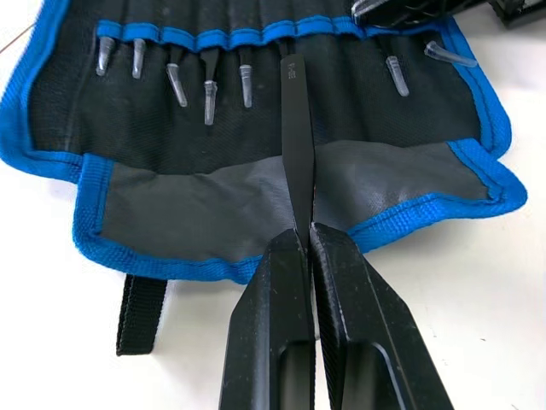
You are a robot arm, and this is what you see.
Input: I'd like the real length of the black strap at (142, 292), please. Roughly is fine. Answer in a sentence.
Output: That's around 27 millimetres.
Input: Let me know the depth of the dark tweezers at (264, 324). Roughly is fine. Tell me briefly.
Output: 60 millimetres or so.
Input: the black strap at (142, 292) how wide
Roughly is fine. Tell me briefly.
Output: About 13 millimetres, judging by the image.
